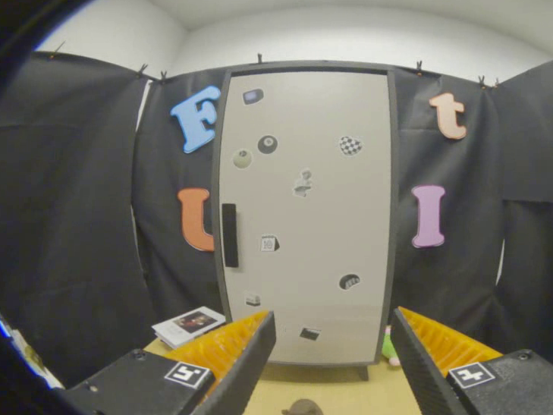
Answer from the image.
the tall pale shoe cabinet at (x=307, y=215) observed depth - 49.6 cm
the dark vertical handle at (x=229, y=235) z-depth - 52.5 cm
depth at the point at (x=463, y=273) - 90.3 cm
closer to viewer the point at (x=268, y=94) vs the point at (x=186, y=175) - the point at (x=268, y=94)
